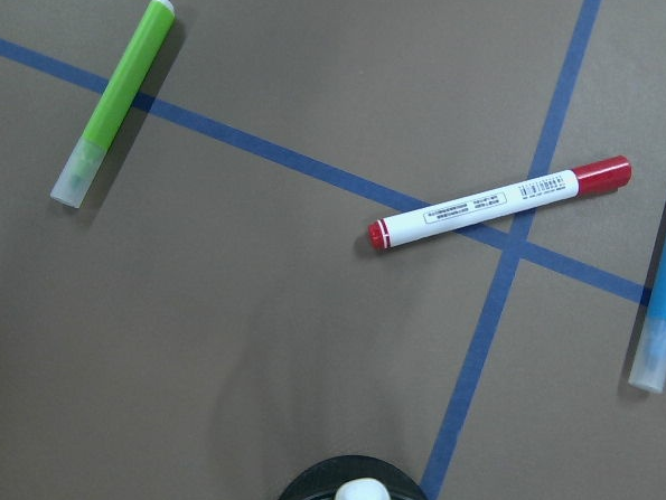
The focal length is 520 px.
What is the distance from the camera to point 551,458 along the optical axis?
0.253 m

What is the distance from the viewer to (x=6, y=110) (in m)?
0.304

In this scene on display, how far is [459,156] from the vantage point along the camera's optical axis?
29.2cm

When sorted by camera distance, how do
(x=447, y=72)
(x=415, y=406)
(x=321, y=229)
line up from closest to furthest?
(x=415, y=406), (x=321, y=229), (x=447, y=72)

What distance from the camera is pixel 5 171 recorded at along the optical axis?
0.968 ft

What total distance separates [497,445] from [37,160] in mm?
292

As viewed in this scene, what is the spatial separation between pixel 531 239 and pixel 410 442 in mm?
125

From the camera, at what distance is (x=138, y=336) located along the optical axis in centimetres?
27.0

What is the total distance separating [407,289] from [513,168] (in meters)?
0.092

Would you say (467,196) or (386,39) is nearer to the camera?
(467,196)

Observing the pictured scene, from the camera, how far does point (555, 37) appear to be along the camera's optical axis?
309mm

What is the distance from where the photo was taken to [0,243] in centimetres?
28.4

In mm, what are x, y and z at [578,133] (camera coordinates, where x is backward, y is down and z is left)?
(-294, -66, -140)

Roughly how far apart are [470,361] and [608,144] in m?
0.148

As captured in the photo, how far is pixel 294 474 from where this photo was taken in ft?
0.829

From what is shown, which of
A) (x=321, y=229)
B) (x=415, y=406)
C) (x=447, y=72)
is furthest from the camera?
(x=447, y=72)

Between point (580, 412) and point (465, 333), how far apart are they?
0.223 feet

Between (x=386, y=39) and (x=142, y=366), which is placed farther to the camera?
(x=386, y=39)

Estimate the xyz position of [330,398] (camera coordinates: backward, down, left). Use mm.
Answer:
(-261, 75, 1)

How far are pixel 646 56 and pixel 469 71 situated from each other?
0.106 meters

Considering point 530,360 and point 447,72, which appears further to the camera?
point 447,72

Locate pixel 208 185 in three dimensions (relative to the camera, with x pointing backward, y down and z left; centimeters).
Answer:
(-29.0, -3.6, 6.9)

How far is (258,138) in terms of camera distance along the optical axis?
0.974ft
